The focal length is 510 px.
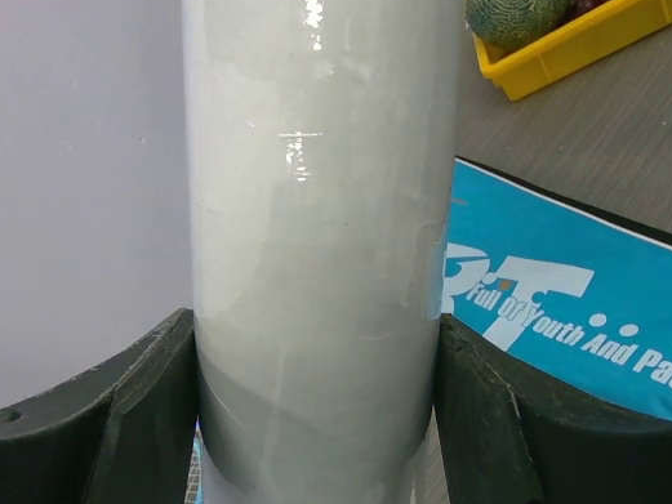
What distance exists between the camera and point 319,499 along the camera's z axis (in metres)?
0.112

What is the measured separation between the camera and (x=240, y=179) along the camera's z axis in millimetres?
98

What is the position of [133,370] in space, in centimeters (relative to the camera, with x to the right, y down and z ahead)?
(-3.9, 2.3, 9.7)

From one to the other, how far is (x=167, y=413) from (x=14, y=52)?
62.3cm

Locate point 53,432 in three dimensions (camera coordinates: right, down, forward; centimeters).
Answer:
(-3.6, 2.3, 6.3)

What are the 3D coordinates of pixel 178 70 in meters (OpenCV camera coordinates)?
(-0.205, -0.237, 0.659)

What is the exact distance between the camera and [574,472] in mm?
62

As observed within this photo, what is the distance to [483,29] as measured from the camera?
60.1cm

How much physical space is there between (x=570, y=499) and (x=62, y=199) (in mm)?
682

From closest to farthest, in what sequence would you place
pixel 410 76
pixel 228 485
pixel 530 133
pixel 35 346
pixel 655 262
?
pixel 410 76 < pixel 228 485 < pixel 655 262 < pixel 530 133 < pixel 35 346

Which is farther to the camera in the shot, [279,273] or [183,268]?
[183,268]

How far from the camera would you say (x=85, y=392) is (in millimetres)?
86

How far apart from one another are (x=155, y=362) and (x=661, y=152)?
48.6cm

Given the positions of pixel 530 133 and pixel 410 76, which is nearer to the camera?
pixel 410 76

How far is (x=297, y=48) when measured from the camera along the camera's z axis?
0.090 metres

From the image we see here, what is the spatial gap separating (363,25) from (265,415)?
8.0 cm

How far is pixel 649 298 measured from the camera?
355mm

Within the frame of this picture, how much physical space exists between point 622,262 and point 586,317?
5.3cm

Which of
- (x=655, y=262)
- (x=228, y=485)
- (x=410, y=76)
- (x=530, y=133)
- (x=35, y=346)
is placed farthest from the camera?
(x=35, y=346)

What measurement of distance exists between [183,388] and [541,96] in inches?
23.51

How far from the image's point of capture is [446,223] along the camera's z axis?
11.4 centimetres

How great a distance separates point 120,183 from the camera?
65.6cm

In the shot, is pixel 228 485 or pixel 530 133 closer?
pixel 228 485
